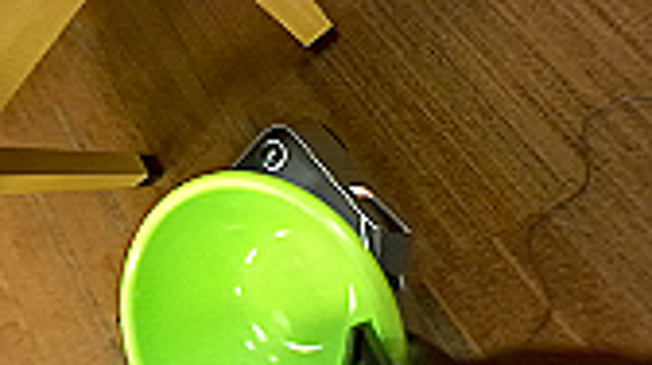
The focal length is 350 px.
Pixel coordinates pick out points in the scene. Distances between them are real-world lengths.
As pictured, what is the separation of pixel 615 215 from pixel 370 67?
581mm

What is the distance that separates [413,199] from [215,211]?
68.7 centimetres

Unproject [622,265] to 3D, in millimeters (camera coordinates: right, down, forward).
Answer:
(573, 161, 673)

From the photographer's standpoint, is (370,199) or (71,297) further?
(71,297)

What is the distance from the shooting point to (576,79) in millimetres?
688

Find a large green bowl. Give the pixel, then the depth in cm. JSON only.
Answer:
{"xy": [258, 277], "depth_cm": 18.0}

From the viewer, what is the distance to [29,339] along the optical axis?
1.479 metres

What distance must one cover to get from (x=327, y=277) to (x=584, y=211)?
73.1 cm

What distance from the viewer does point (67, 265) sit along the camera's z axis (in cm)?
134.0

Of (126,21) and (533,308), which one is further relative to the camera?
(126,21)

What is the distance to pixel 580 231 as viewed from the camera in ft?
2.282

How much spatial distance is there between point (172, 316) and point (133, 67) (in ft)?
3.967

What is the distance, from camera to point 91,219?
1.267 meters

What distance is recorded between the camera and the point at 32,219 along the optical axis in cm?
142.0

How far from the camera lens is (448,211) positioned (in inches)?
30.60

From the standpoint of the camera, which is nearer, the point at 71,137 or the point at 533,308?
the point at 533,308

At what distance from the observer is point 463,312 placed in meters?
0.775

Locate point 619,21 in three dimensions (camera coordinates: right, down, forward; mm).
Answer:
(555, -305, 661)
